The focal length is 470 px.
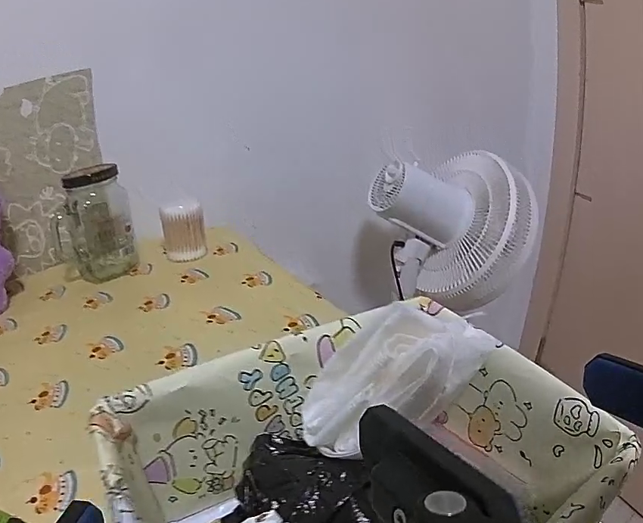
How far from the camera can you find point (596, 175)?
3.269 feet

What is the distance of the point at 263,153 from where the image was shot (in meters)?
0.748

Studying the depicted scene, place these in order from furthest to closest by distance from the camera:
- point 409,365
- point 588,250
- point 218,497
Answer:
point 588,250 > point 218,497 > point 409,365

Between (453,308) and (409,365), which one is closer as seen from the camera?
(409,365)

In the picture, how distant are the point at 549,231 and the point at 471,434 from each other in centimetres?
107.8

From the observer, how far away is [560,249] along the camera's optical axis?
1.140 meters

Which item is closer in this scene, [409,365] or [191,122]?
[409,365]

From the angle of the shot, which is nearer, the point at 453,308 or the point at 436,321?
the point at 436,321

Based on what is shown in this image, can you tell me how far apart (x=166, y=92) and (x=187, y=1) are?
0.489 ft

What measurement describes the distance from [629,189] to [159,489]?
1125 millimetres

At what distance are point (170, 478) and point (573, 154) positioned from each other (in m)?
1.168

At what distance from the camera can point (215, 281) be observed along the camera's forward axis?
0.526 m

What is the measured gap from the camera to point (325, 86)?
76.7 centimetres

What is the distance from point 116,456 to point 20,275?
563 mm

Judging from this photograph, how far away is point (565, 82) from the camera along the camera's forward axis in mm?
1000

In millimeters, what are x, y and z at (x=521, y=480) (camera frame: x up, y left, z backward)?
(-107, -108, -208)

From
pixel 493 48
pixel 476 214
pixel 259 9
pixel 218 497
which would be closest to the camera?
pixel 218 497

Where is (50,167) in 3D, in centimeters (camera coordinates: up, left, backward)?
(15.3, 36.8, -57.1)

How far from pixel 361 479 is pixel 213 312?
1.020 ft

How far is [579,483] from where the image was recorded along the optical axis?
0.178 meters

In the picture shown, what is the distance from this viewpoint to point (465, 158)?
0.805 m

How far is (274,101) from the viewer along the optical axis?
728 millimetres

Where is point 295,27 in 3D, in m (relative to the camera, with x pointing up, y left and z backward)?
(0.392, 0.031, -0.703)
